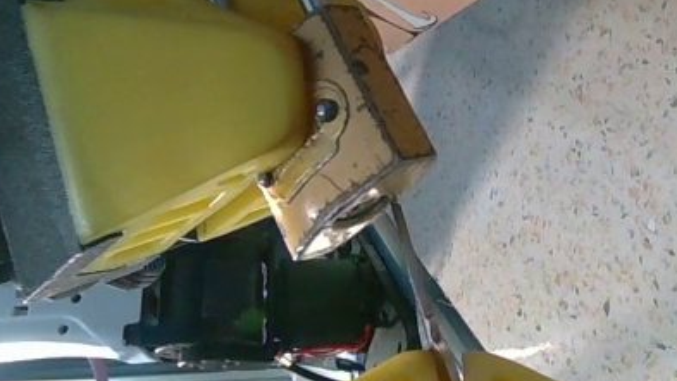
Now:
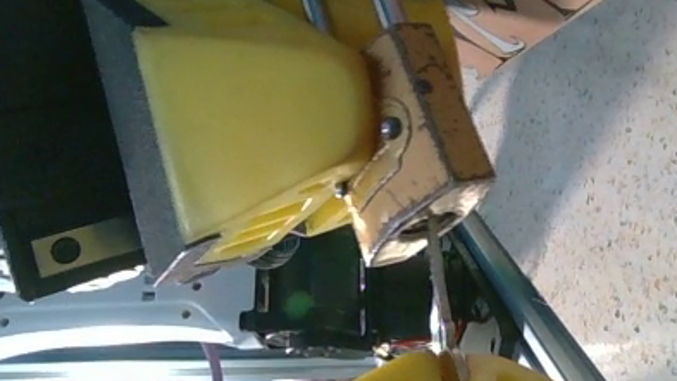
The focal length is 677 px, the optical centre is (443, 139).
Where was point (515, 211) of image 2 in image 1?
[423, 209]
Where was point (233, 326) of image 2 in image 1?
[116, 341]
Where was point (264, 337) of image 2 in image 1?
[153, 351]
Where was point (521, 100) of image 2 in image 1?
[428, 95]
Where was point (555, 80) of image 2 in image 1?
[461, 71]
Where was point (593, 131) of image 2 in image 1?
[497, 123]
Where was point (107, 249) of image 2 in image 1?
moved
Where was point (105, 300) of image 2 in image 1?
out of view
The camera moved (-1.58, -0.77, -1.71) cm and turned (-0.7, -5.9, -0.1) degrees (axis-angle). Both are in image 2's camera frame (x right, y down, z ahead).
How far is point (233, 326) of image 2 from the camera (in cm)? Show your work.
Same point in image 1: (116, 341)
Lens distortion: small
Corrected for the turn = (116, 341) rotated by (0.7, 5.9, 0.1) degrees = (199, 323)
Parallax in x = 199 - 233 = -34 px
Pixels from centre = 199 - 443 = -244 px
Depth = (focal length × move right - pixels from centre × move ahead) / parallax = (677 × (-1.58) - (-244) × (-1.71)) / (-34) = (-1069.66 - 417.24) / (-34) = -1486.9 / (-34) = 43.7 cm
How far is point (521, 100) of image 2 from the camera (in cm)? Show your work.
Same point in image 1: (428, 95)
Lens distortion: small
Corrected for the turn = (428, 95) rotated by (0.7, 5.9, 0.1) degrees = (498, 87)
Parallax in x = 498 - 521 = -23 px
Pixels from centre = 498 - 443 = 55 px
Depth = (focal length × move right - pixels from centre × move ahead) / parallax = (677 × (-1.58) - 55 × (-1.71)) / (-23) = (-1069.66 - (-94.05)) / (-23) = -975.61 / (-23) = 42.4 cm
